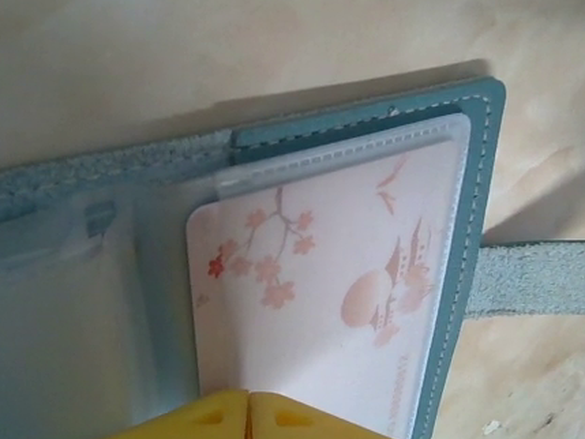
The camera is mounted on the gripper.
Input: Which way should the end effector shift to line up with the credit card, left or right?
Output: Right
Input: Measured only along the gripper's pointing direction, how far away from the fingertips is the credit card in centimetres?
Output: 1.1 cm
